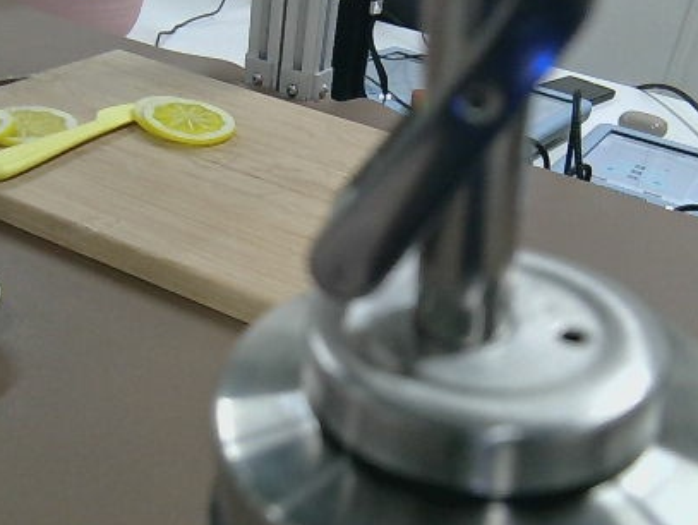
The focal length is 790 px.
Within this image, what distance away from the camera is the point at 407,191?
117 millimetres

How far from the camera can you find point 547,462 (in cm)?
12.0

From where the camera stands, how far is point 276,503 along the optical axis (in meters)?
0.125

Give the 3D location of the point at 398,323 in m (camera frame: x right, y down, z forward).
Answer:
(0.009, 0.011, 0.139)

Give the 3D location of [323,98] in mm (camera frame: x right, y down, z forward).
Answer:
(-21, -131, 637)

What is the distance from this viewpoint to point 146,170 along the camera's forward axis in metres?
0.458

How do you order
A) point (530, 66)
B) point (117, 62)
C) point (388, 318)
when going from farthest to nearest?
point (117, 62) → point (388, 318) → point (530, 66)

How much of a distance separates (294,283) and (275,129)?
0.192m

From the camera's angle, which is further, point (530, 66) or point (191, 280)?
point (191, 280)

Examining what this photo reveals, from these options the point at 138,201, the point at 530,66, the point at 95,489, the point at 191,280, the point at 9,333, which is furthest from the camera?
the point at 138,201

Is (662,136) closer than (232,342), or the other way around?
(232,342)

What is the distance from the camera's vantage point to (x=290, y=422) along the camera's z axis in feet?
0.450

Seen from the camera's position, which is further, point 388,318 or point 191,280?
point 191,280

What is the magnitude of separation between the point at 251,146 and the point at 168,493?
11.00 inches

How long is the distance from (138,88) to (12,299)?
0.252m

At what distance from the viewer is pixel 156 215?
41.7 centimetres

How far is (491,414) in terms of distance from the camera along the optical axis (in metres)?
0.122

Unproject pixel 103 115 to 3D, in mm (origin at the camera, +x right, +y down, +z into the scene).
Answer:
(-155, -93, 503)

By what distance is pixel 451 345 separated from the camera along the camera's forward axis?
5.27 inches

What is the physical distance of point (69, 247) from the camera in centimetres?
40.5

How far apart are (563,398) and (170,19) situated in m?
1.173

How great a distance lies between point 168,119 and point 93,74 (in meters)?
0.120
